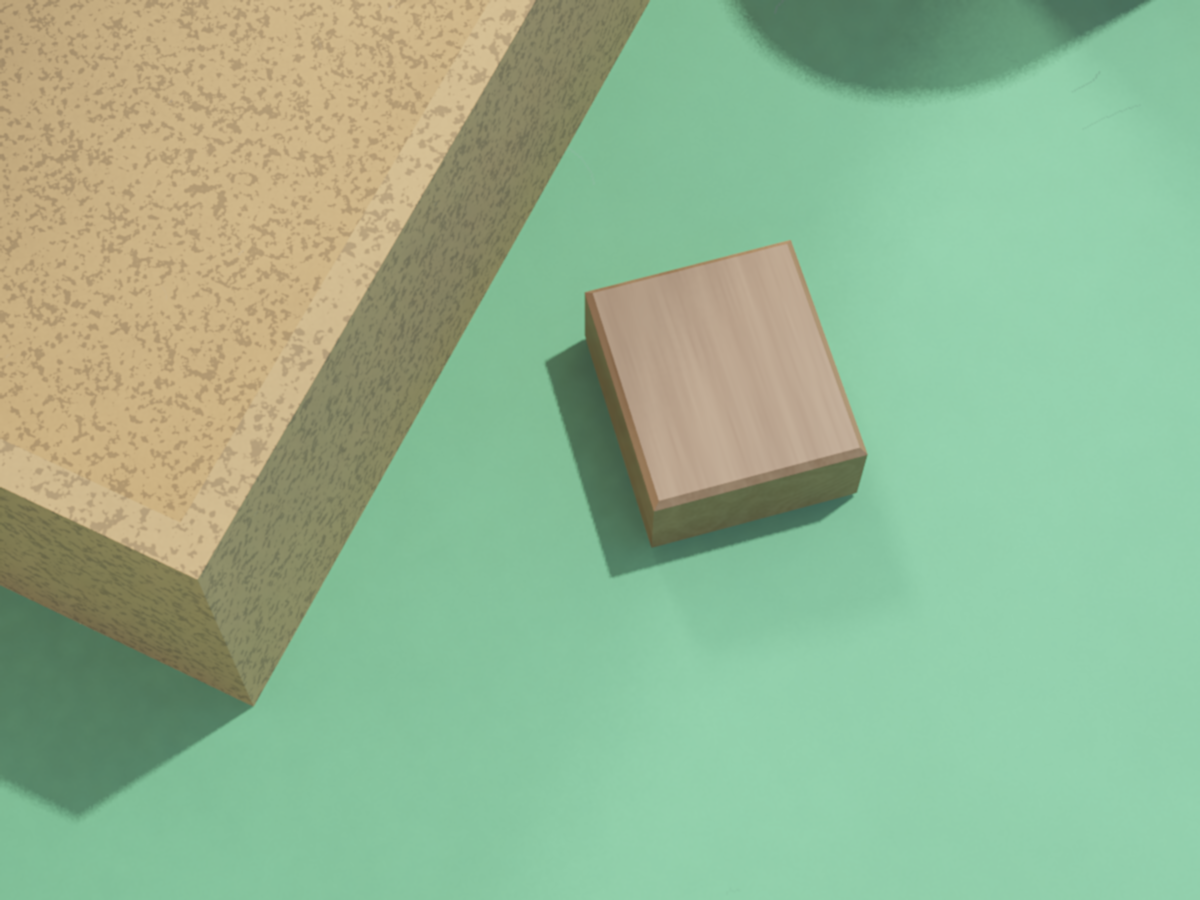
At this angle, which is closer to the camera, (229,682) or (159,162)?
(229,682)

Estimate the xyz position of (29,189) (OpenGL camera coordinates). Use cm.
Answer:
(-12.4, 5.7, -51.8)

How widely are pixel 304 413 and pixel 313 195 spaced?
0.106m

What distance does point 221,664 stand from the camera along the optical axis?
0.456 m

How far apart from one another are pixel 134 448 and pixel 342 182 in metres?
0.075

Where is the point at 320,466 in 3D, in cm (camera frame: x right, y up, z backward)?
(-5.3, -0.3, -44.8)

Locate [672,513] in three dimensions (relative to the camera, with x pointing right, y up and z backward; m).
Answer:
(0.014, -0.013, -0.473)

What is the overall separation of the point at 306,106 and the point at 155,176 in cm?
3.7

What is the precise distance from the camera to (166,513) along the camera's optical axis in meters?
0.488

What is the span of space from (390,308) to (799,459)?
0.287ft

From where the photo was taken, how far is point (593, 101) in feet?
1.741

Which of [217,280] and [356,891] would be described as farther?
[217,280]

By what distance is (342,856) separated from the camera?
464 millimetres

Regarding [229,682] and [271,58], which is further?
[271,58]

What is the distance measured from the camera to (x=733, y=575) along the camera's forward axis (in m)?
0.487

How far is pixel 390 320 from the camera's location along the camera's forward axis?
0.451 m

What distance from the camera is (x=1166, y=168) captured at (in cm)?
52.5

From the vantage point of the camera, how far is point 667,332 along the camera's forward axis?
1.583 feet

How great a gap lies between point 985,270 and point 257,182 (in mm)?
160

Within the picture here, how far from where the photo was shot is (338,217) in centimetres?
51.6

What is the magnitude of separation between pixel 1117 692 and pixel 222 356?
198mm
